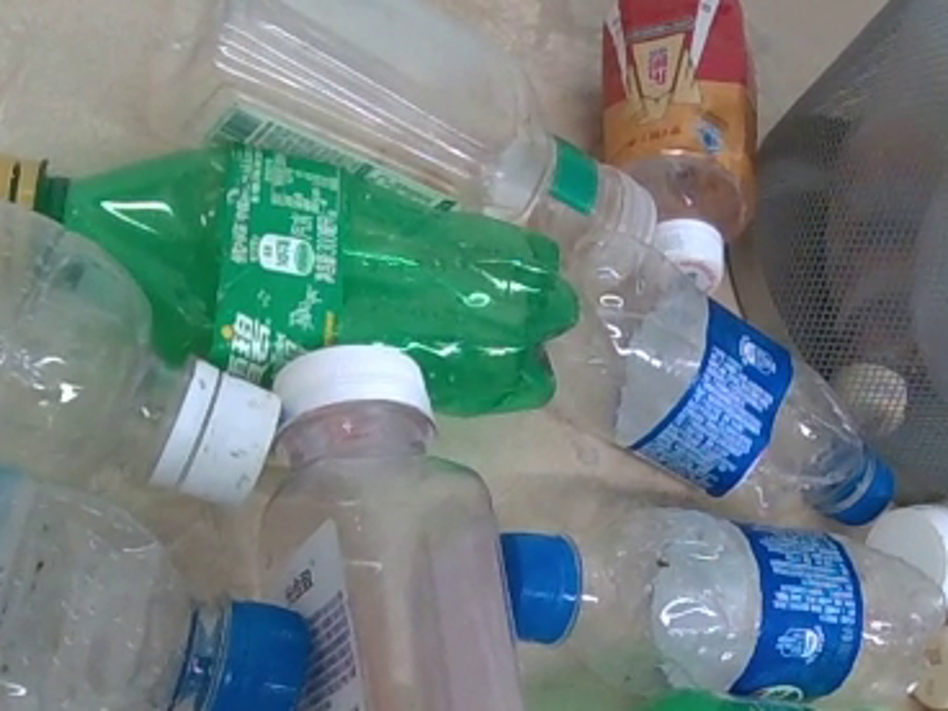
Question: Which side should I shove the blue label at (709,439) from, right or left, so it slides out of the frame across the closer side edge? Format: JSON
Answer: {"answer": "left"}

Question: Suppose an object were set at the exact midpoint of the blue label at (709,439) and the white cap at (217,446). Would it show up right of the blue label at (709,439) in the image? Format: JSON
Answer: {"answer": "no"}

